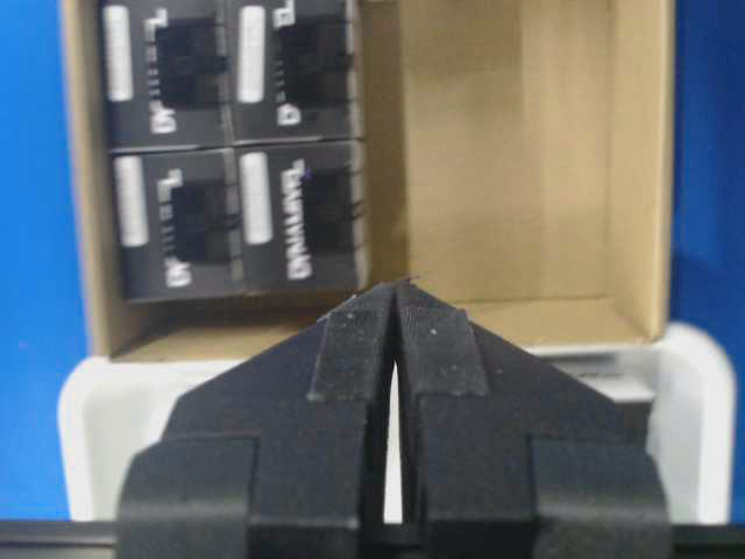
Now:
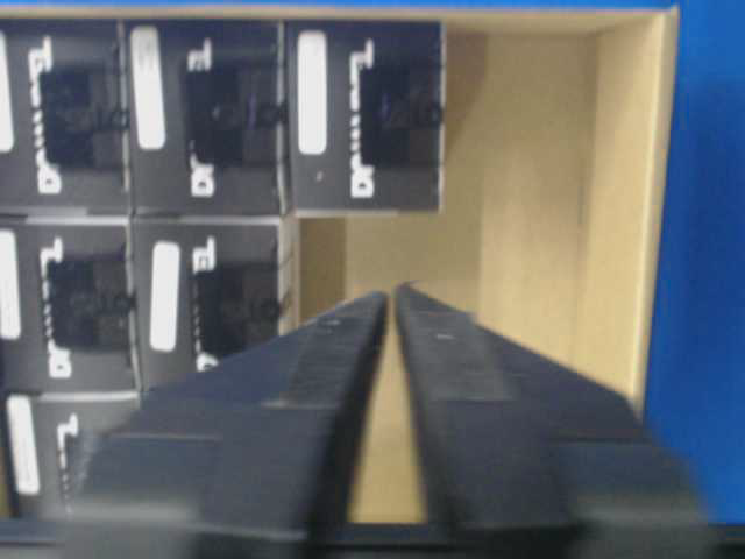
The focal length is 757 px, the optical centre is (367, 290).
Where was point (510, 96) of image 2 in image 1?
out of view
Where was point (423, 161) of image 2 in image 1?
out of view
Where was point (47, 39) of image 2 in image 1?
out of view
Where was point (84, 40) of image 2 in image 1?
out of view
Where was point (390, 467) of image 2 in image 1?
[448, 251]
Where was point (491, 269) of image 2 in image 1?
[530, 55]
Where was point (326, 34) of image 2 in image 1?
out of view
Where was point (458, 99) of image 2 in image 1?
out of view
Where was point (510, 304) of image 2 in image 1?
[549, 87]
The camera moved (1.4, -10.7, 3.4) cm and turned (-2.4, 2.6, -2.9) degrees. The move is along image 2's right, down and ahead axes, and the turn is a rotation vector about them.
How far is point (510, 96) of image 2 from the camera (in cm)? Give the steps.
Same point in image 1: out of view, so can't triangulate
Depth by eye ≈ 28.6 cm
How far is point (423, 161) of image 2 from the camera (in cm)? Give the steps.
Same point in image 1: out of view, so can't triangulate
Depth by eye ≈ 24.0 cm
